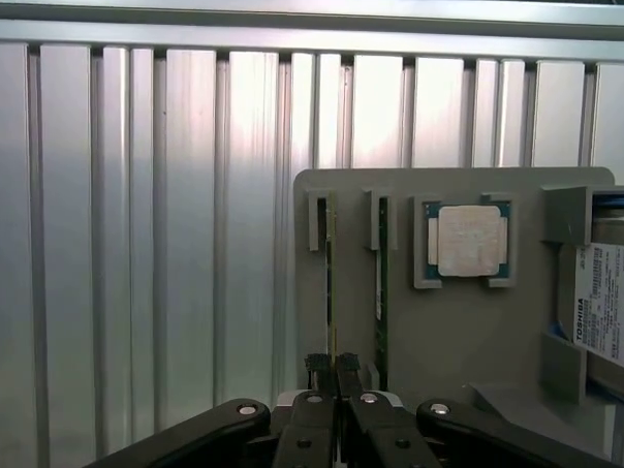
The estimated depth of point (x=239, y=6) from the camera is 258 mm.
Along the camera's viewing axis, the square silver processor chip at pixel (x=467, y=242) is 247 mm out.
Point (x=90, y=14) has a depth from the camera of 259 mm.
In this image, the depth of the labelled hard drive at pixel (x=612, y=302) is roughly 211 mm.
